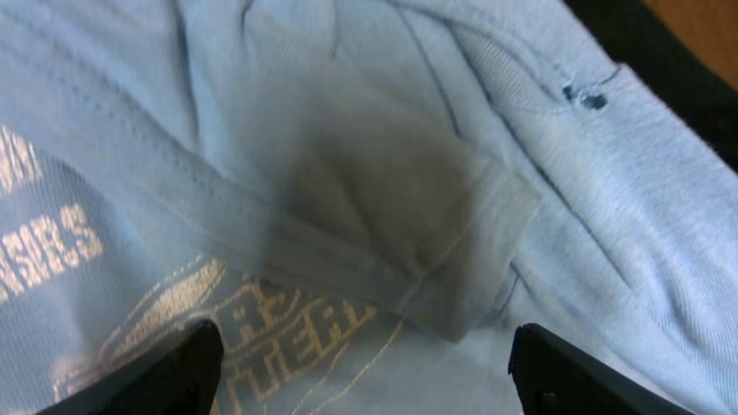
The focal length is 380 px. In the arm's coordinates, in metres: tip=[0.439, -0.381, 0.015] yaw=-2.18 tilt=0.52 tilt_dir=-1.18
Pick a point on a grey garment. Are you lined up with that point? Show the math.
Grey garment: pixel (408, 151)
Spot straight below the gripper: (351, 326)
Error right in the image ≈ 0.012 m
Error up in the image ≈ 0.050 m
Image right, in the arm's axes = (cos(yaw), sin(yaw)) = (cos(-2.18), sin(-2.18)) = (-0.572, -0.820)
Image up, in the arm's axes = (-sin(yaw), cos(yaw)) = (0.820, -0.572)
Move = error right × image right + error up × image up = 0.012 × (-0.572, -0.820) + 0.050 × (0.820, -0.572) = (0.034, -0.038) m
Target = tip + move = (0.439, -0.381) + (0.034, -0.038) = (0.473, -0.419) m
Distance to move = √(0.034² + (-0.038)²) = 0.051 m
Lined up (within 0.02 m)? 0.051 ≥ 0.02, so no
